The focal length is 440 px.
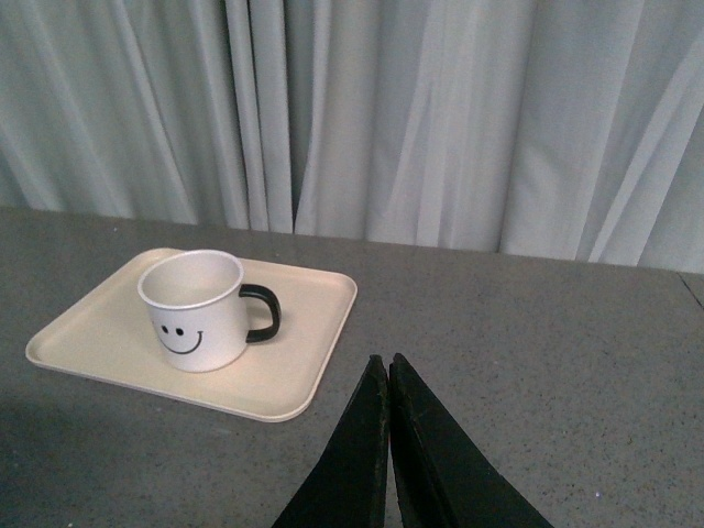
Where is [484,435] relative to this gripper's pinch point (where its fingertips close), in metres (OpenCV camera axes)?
(0.103, 0.116, 0.265)

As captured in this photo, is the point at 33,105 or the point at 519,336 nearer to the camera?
the point at 519,336

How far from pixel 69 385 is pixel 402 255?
0.420 metres

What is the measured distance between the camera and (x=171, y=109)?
60.3cm

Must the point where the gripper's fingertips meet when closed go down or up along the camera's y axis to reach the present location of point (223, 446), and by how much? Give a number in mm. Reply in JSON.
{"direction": "down", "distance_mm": 122}

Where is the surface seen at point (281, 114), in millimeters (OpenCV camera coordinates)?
(-90, -196, 555)

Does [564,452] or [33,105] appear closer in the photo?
[564,452]

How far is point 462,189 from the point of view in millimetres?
581

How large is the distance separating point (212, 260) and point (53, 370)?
19.0 centimetres

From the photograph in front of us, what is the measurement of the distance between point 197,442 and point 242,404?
0.049m

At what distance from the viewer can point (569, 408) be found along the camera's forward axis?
1.274 ft

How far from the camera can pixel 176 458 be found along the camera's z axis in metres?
0.347

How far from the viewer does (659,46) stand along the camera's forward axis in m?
0.427

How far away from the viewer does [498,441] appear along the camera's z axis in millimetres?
360

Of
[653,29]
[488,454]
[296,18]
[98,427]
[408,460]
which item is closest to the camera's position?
[408,460]

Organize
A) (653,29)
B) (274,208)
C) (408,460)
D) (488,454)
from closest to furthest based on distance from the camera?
(408,460) < (488,454) < (653,29) < (274,208)

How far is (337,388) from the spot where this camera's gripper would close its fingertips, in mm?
323

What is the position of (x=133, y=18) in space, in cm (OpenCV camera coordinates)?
(-26.8, -30.8, 53.2)

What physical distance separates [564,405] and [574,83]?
0.328 meters

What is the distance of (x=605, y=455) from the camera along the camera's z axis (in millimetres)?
347

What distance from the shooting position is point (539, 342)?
0.464 metres

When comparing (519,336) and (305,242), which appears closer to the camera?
(519,336)

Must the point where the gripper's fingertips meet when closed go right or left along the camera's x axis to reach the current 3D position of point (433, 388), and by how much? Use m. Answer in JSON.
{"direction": "right", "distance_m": 0.068}

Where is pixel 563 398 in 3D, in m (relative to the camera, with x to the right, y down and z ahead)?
(0.194, 0.119, 0.398)

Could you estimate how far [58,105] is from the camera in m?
0.629

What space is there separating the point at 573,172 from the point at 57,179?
31.05 inches

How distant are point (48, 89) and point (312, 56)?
402mm
